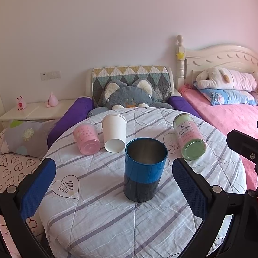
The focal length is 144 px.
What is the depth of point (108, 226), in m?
0.186
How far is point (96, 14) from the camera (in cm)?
105.2
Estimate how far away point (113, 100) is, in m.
1.051
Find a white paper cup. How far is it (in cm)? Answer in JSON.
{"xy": [114, 133], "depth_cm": 35.5}
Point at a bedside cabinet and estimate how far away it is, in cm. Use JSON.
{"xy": [35, 110], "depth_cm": 130.7}
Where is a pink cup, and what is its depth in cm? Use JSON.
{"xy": [86, 139], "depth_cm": 33.8}
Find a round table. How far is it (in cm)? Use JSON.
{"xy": [107, 220], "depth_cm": 19.7}
